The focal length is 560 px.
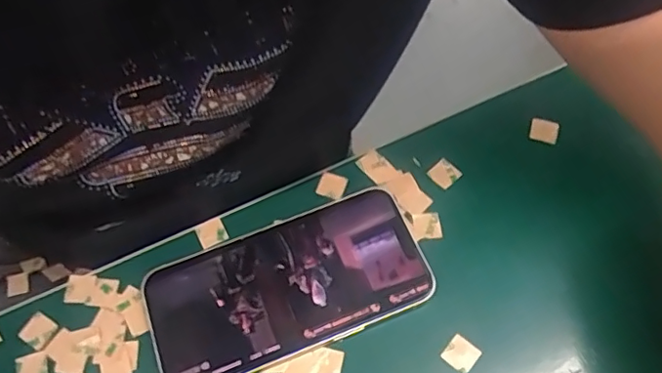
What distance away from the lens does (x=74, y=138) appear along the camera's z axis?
28.0cm

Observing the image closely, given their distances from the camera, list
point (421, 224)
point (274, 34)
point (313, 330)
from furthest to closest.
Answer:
point (421, 224), point (313, 330), point (274, 34)

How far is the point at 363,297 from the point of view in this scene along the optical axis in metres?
0.288

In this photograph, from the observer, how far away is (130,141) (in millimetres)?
299

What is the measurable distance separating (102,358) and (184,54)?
160 mm

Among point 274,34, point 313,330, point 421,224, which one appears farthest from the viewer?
point 421,224

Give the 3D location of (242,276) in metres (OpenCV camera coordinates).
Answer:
(-0.047, 0.048, 0.297)

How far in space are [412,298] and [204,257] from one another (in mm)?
114

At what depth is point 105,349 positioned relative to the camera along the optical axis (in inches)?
11.37

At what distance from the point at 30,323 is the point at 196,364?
0.318ft

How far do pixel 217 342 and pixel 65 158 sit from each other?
4.70 inches

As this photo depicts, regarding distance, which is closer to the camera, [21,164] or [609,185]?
[21,164]

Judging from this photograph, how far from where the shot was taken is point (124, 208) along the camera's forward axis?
347mm

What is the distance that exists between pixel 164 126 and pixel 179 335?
109 mm

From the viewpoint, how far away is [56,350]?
291mm

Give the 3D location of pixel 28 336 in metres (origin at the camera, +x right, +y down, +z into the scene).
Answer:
(-0.159, 0.079, 0.294)

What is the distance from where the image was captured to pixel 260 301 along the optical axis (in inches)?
11.45

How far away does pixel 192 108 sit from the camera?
0.288m

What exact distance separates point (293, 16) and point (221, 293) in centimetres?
14.5

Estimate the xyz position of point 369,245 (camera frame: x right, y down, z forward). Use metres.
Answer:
(0.021, 0.032, 0.302)

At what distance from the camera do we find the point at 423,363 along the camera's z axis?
28.3 cm

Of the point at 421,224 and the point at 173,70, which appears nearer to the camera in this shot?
the point at 173,70
